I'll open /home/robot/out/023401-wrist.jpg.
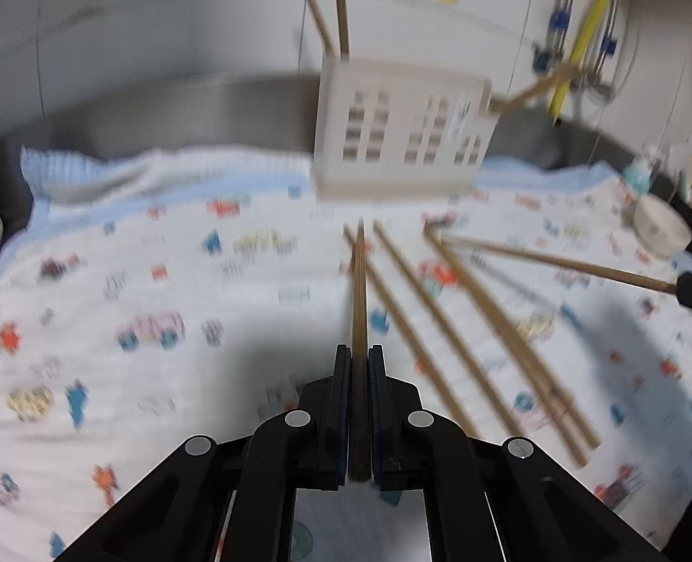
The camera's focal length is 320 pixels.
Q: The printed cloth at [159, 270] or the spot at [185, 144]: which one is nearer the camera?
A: the printed cloth at [159, 270]
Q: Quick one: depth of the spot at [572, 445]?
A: 5.9 inches
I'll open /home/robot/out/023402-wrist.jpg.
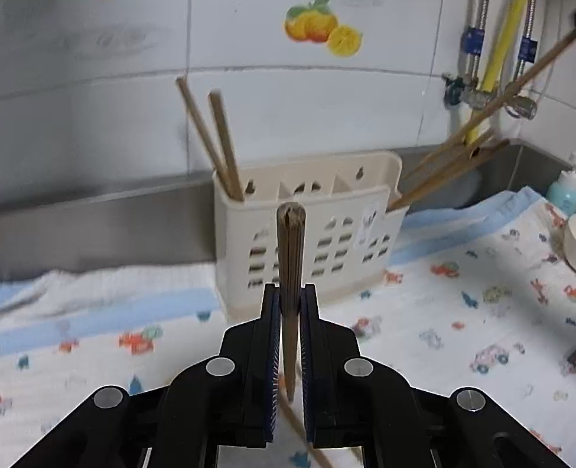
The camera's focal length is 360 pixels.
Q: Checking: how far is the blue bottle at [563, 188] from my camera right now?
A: 19.8 inches
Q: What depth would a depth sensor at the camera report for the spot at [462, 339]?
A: 13.8 inches
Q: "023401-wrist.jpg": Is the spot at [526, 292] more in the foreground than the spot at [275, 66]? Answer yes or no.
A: yes
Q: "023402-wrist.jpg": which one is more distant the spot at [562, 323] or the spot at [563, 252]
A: the spot at [563, 252]
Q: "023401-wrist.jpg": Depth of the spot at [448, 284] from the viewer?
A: 9.7 inches
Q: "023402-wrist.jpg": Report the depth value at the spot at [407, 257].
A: 18.3 inches
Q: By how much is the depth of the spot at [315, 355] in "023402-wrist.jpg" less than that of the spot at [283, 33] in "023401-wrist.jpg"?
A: 7.5 inches
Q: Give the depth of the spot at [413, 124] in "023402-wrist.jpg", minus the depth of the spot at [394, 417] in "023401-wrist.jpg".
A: 15.8 inches
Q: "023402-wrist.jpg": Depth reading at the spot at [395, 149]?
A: 19.2 inches
